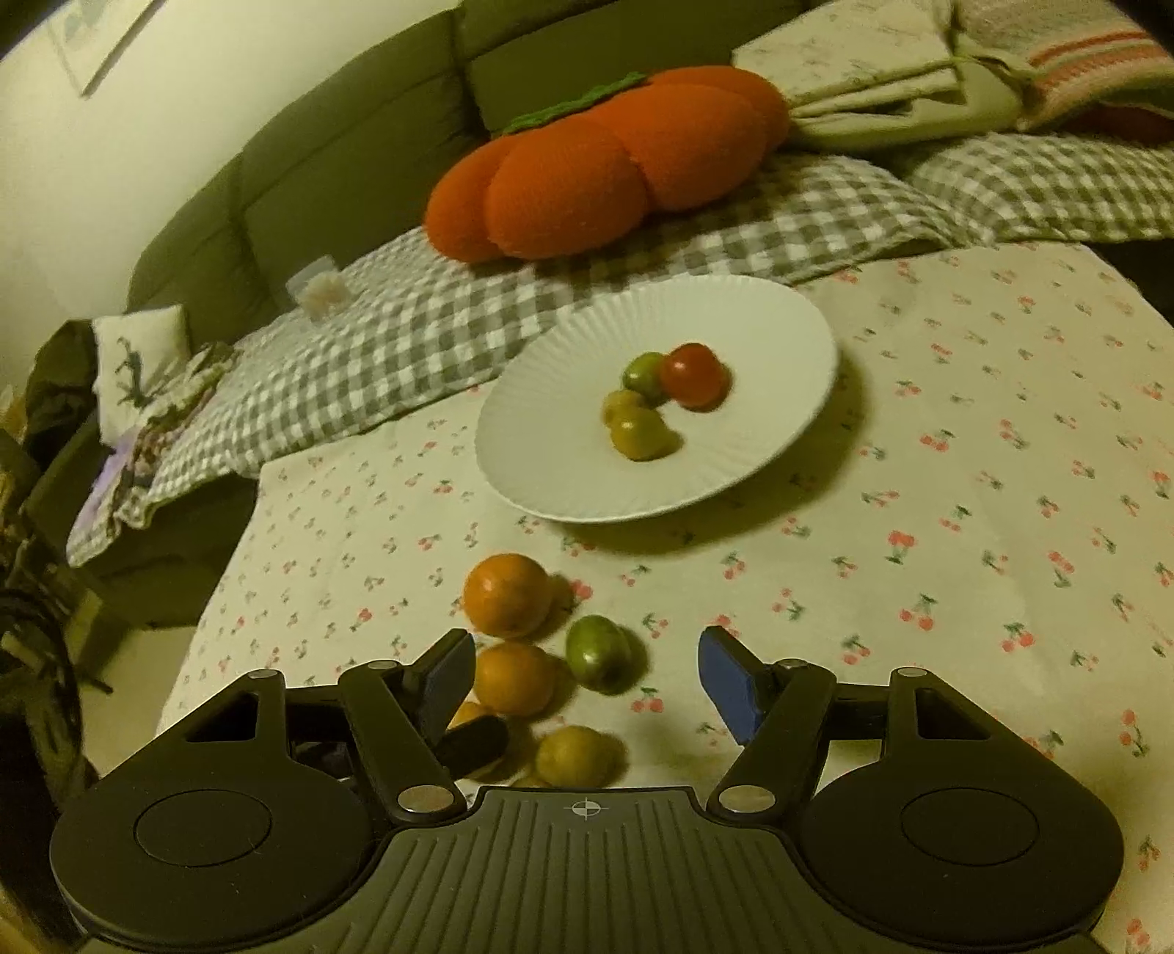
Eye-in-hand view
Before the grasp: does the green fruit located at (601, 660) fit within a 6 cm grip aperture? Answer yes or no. Yes
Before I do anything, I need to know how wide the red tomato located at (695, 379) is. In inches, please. Roughly 1.4 in
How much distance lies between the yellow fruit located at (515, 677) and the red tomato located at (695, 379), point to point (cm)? Roughly 18.4 cm
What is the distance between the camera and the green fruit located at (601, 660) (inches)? Roughly 8.4 in
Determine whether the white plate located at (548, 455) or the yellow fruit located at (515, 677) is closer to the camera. The yellow fruit
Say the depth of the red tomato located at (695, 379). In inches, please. Roughly 11.6 in
